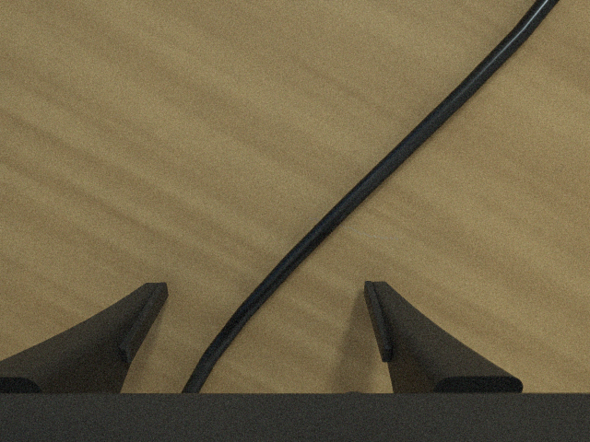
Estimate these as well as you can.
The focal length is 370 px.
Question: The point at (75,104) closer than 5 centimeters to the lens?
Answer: No.

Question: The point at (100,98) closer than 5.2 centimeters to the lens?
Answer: No.

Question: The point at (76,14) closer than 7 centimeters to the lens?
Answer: No.

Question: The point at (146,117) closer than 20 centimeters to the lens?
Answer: Yes.

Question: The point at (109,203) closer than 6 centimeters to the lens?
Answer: No.

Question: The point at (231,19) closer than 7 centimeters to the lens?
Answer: No.

